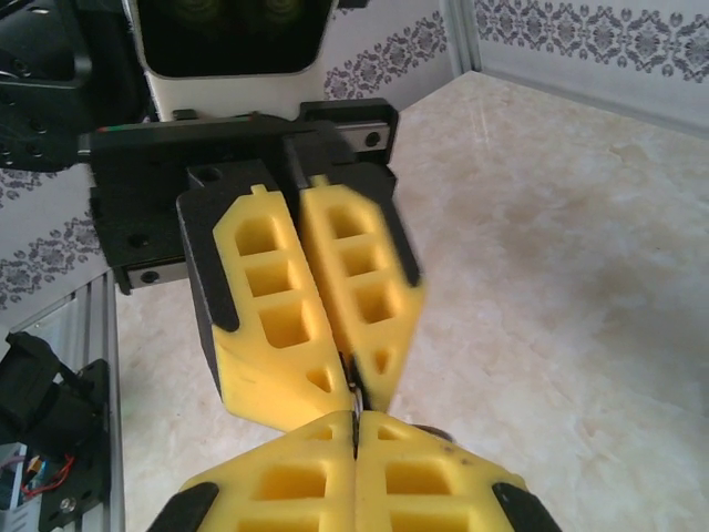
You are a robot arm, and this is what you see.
Now find how far the spot at [667, 501] is from the spot at [464, 264].
A. 25.9 cm
B. 15.6 cm
C. 9.3 cm
D. 43.2 cm
A
Seen from the camera, which is farther off, the spot at [298, 38] or the spot at [490, 391]?
A. the spot at [298, 38]
B. the spot at [490, 391]
B
Of the spot at [667, 501] and the spot at [339, 200], which one is farther from the camera?
A. the spot at [339, 200]
B. the spot at [667, 501]
B
How do the spot at [143, 410] and the spot at [552, 108] compare, which is closer to the camera?
A. the spot at [552, 108]
B. the spot at [143, 410]
B
Range to the spot at [464, 264]?
A. 46.7 cm
B. 21.8 cm
C. 10.2 cm
A
What's the length of the vector from the spot at [552, 108] to the spot at [298, 38]?
A. 89.7 cm
B. 59.7 cm
C. 134.7 cm
D. 202.3 cm
B
Between the spot at [490, 391] and the spot at [143, 410], what's the distance?
A. 37.3 cm
B. 176.4 cm
C. 17.1 cm
D. 81.1 cm
A
